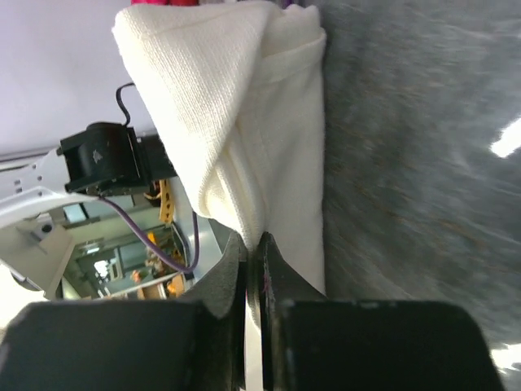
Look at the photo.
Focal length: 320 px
Q: How far apart are the jaw tips and the cloth at [226, 76]?
A: 7.5 cm
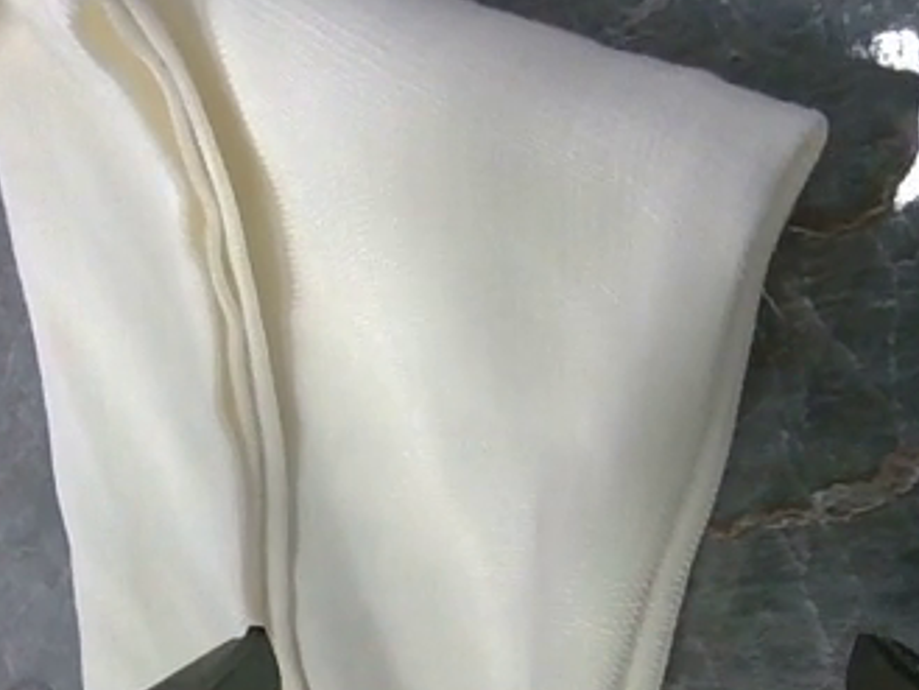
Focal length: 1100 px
Q: How far apart are the jaw tips and the cloth at [392, 263]?
A: 6.5 cm
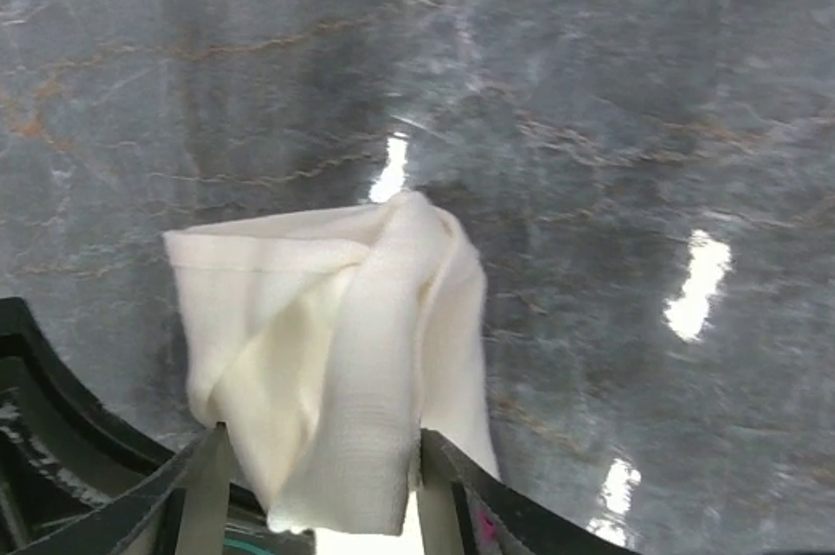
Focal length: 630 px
Q: How far apart are the jaw tips and the cloth at [334, 320]?
A: 3.5 cm
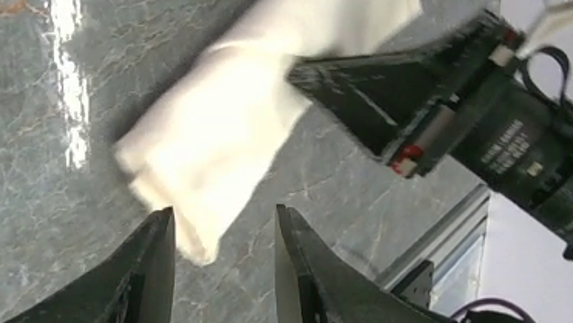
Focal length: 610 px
Q: How far apart are the jaw tips and the cloth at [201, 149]?
A: 17.7 cm
